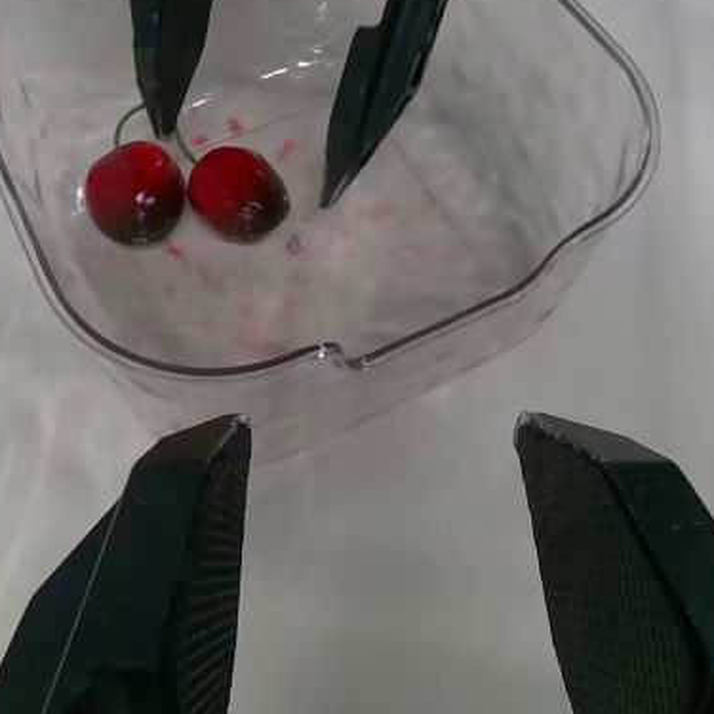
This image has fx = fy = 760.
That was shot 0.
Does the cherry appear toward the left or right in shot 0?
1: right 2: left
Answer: 2
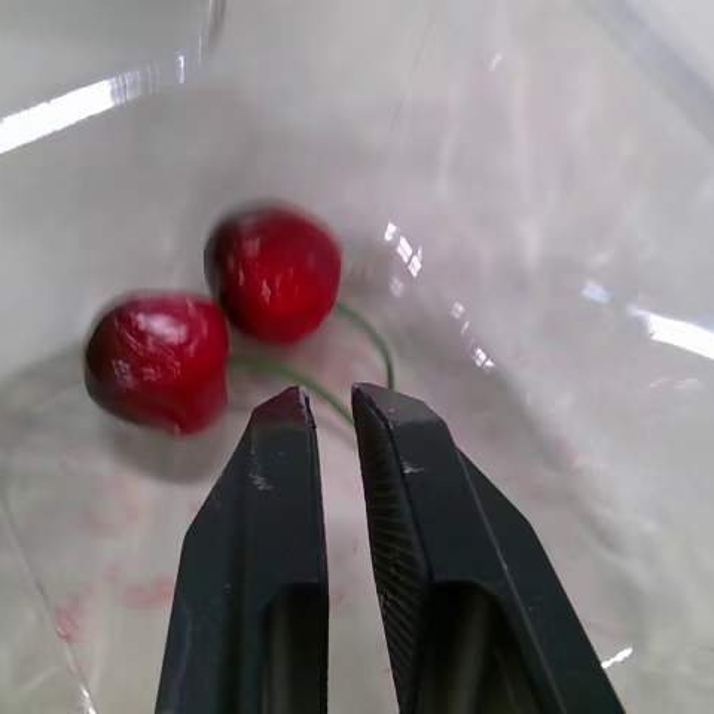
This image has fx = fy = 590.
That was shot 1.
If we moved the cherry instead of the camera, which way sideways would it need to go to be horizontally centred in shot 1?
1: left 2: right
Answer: 2
